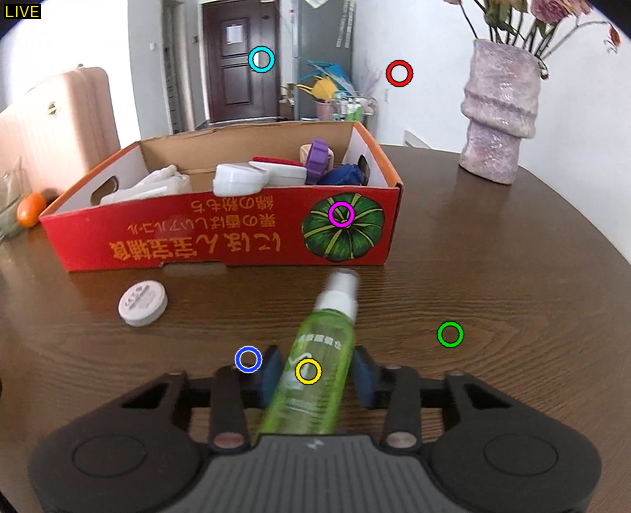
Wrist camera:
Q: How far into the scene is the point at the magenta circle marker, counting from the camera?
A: ~7.8 in
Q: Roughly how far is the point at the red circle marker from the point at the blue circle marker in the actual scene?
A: ~64.2 in
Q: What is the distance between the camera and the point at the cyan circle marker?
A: ~131.6 in
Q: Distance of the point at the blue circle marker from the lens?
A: ~6.7 in
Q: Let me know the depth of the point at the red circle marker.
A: ~47.7 in
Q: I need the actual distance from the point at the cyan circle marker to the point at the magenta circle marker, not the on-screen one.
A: ~182.2 in
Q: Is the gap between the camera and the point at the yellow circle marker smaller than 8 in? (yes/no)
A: Yes
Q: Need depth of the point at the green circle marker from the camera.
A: ~7.3 in
